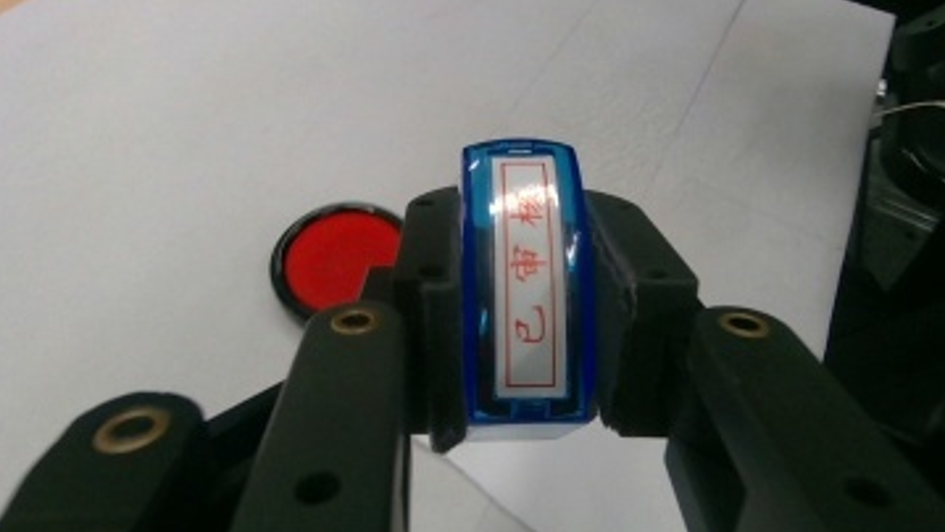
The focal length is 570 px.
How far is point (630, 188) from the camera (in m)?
0.313
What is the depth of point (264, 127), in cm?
31.2
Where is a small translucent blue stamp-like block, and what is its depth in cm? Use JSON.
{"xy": [527, 233], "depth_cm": 10.3}
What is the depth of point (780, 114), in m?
0.358
